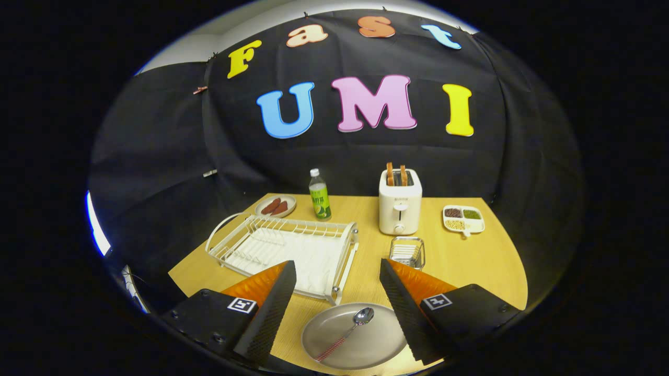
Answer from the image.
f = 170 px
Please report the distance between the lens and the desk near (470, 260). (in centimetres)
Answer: 32.0
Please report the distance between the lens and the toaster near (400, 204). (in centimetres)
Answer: 42.8
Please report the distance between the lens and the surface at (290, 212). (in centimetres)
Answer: 69.5
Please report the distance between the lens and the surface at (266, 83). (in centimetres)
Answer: 62.5
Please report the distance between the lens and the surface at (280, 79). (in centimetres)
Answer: 61.0
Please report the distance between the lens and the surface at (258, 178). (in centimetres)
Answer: 93.6
